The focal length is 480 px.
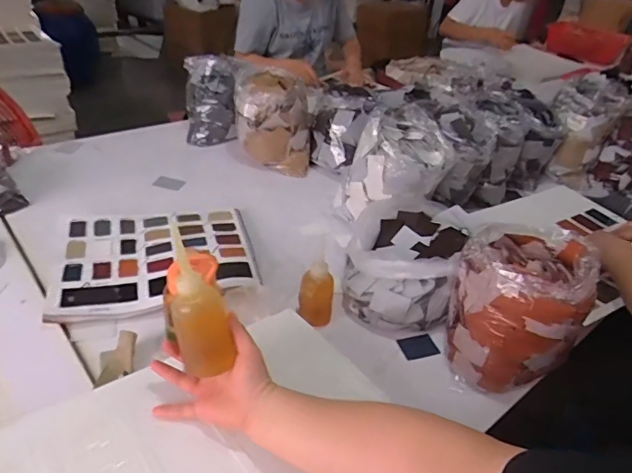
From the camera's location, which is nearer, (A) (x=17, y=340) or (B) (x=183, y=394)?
(B) (x=183, y=394)

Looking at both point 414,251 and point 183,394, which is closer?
point 183,394

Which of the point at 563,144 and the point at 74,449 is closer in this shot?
the point at 74,449

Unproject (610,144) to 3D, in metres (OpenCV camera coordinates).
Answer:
(0.798, -0.250, 1.310)

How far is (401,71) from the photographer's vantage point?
76.09 inches

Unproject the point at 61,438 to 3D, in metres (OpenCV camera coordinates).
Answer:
(-0.280, 0.222, 0.531)

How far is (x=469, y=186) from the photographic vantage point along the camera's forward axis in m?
1.15

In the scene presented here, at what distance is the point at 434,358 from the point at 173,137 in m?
0.97

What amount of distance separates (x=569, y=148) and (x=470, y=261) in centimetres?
78.6

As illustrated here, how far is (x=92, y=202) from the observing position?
1111 millimetres

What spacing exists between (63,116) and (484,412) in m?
2.13

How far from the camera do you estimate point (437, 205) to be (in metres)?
1.02

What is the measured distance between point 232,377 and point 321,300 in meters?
0.29

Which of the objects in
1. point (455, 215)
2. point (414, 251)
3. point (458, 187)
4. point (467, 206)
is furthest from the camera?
point (467, 206)

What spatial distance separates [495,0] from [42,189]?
89.22 inches

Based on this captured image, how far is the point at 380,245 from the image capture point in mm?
960

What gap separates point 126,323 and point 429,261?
0.53 metres

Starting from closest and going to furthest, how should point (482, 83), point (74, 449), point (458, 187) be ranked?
point (74, 449) < point (458, 187) < point (482, 83)

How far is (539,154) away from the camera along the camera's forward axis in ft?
4.36

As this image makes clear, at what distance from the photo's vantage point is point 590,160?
52.77 inches

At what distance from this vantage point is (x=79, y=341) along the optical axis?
2.581ft

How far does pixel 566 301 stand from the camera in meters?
0.68

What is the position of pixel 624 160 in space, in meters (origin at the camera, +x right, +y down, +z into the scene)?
(0.829, -0.206, 1.297)
